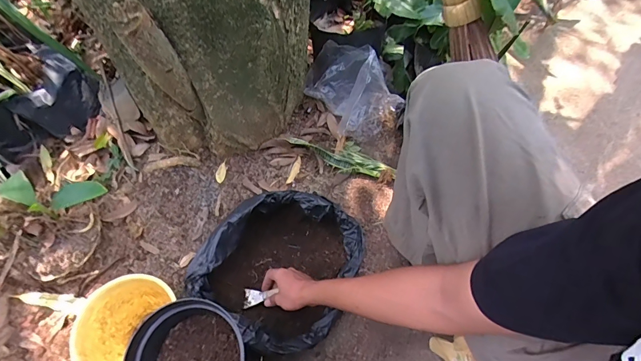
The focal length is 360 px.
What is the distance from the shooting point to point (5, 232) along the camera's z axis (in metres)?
0.658

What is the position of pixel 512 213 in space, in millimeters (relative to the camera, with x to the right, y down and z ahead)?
(200, 34, 371)

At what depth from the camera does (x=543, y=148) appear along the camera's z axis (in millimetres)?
372

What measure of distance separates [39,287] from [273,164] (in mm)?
559

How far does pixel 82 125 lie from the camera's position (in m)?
0.887

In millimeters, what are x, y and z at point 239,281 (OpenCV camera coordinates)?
(-169, 209, 741)

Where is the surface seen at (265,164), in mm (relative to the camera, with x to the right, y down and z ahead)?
(-137, -40, 885)

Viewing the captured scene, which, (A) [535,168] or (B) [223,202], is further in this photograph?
(B) [223,202]

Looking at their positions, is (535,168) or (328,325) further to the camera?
(328,325)

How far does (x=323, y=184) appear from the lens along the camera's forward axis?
86.7 centimetres

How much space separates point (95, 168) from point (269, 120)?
0.449 metres

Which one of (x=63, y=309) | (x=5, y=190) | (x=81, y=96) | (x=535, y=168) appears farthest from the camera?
(x=81, y=96)

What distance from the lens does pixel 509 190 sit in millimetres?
368

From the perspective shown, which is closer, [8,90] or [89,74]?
[8,90]

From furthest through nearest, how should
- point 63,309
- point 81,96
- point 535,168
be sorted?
point 81,96 > point 63,309 > point 535,168

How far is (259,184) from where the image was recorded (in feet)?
2.847

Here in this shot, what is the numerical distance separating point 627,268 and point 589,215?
62 mm

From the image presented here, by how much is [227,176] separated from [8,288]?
19.96 inches

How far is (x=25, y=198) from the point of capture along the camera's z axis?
0.639 metres

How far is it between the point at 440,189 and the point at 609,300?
18.7 cm

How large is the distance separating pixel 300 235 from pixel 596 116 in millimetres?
915

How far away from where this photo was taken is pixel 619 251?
0.246 meters

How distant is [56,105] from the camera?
0.825 metres
